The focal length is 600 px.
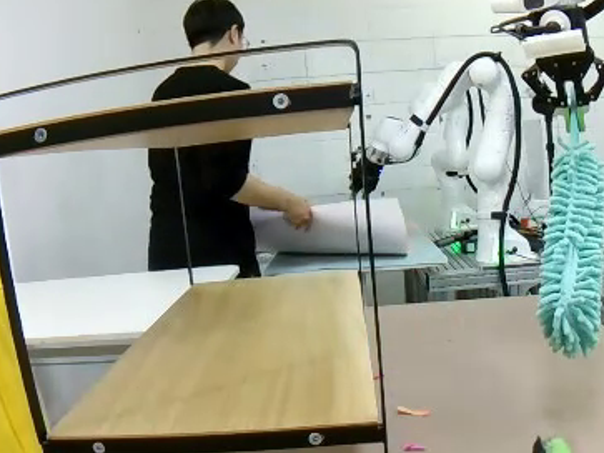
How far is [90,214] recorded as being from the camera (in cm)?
254.3

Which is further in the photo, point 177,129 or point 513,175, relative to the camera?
point 513,175

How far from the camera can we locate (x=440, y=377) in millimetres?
742

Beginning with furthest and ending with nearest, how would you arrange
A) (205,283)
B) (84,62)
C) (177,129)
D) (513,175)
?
(84,62), (513,175), (205,283), (177,129)

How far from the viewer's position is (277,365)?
408mm

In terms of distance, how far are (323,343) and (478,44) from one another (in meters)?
3.464

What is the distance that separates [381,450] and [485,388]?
0.185 m

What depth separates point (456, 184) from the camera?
2.760 m

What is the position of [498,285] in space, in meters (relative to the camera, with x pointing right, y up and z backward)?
(0.658, -0.189, -1.933)

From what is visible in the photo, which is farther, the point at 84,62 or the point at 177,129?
the point at 84,62

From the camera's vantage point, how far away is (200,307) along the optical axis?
0.591 meters

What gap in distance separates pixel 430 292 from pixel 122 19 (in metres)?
2.278

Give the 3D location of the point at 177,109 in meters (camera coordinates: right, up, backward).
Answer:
(-0.063, 0.060, -0.296)

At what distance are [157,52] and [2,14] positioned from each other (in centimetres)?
172.3

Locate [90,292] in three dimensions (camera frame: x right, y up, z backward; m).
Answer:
(-0.573, -0.167, -1.551)

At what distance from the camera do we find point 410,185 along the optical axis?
3546 mm

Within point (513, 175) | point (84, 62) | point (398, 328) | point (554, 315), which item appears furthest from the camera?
point (84, 62)

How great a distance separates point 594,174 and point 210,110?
1.705 feet

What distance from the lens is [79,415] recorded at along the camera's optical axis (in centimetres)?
35.3

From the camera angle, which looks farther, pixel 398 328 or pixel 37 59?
pixel 37 59

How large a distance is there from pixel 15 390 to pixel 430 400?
18.80 inches

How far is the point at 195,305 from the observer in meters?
0.603

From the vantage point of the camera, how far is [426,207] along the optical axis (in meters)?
3.558
